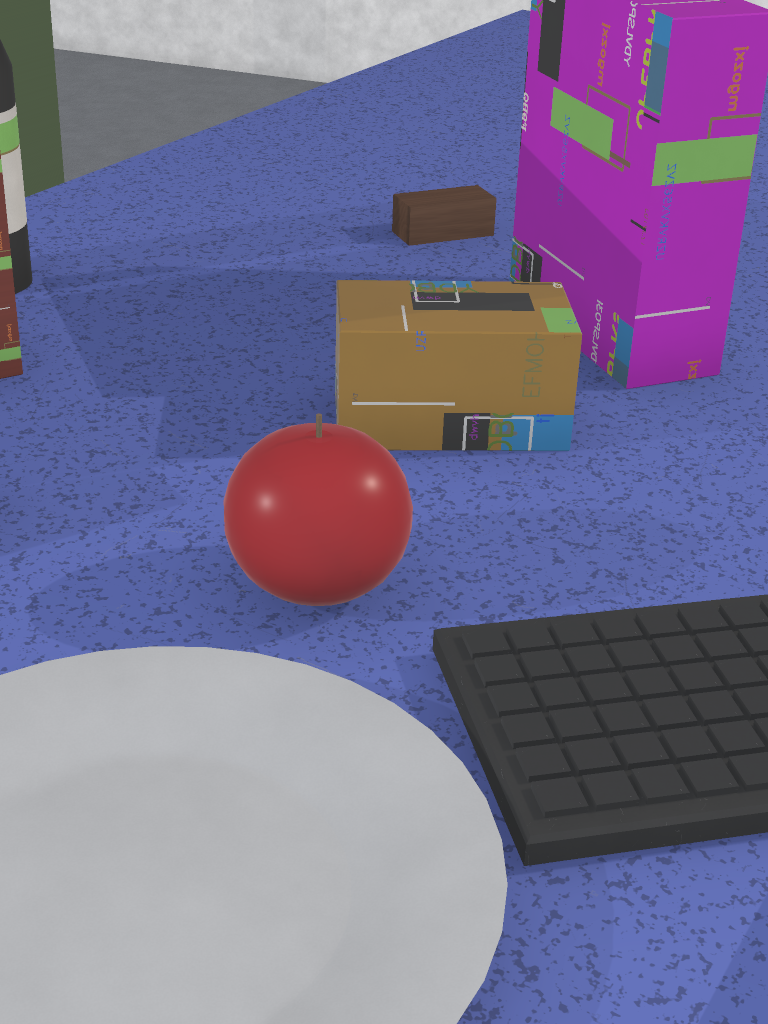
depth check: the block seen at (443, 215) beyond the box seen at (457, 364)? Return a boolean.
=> True
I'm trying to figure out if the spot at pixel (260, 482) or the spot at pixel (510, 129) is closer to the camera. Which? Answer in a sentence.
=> Measured from the camera, the closer of the spot at pixel (260, 482) and the spot at pixel (510, 129) is the spot at pixel (260, 482).
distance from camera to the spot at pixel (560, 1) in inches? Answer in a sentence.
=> The scene depth at the spot at pixel (560, 1) is 33 in.
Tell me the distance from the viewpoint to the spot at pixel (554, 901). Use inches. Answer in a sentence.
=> The distance between the lens and the spot at pixel (554, 901) is 20 in.
